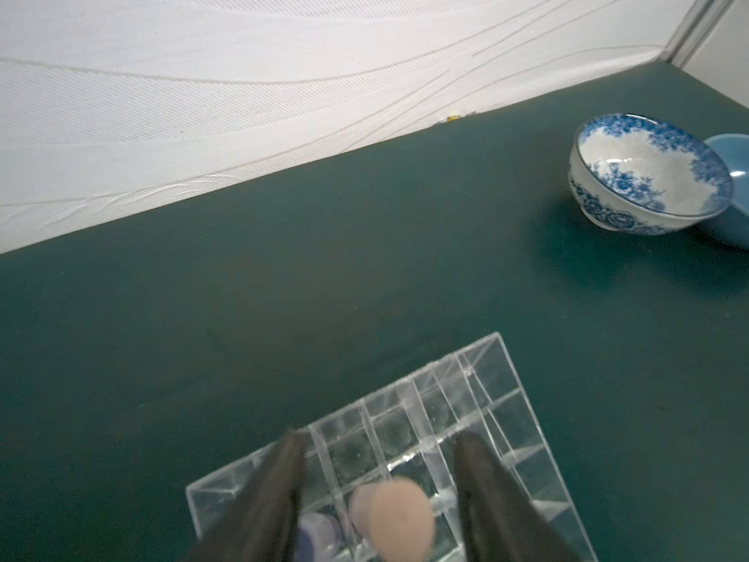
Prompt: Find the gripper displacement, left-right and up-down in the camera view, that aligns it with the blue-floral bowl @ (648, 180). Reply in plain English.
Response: Slide 23.0 centimeters right and 3.2 centimeters up.

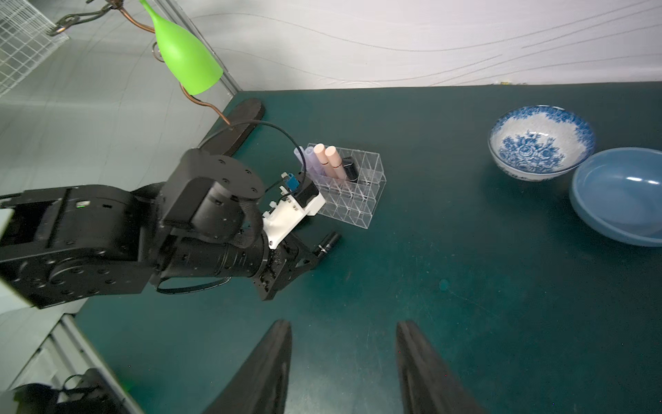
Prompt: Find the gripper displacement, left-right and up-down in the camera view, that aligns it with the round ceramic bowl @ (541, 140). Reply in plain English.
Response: Slide 30.1 centimeters right and 0.9 centimeters up.

